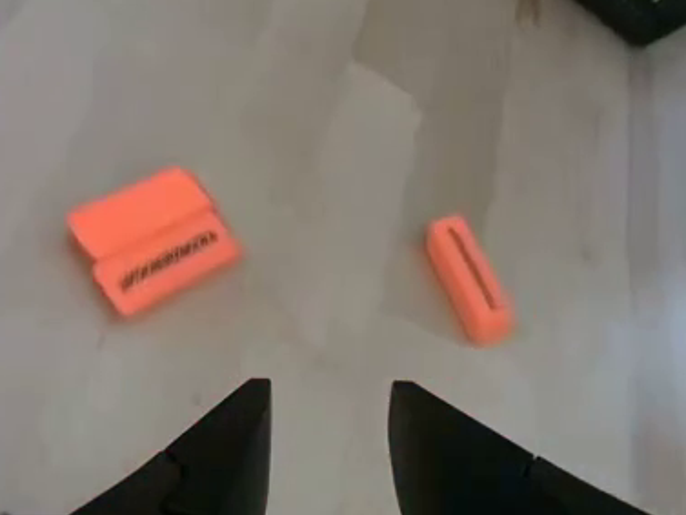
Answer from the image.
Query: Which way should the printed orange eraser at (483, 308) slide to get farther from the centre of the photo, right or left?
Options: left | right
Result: right
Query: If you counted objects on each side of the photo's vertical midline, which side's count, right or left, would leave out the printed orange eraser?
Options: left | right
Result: left
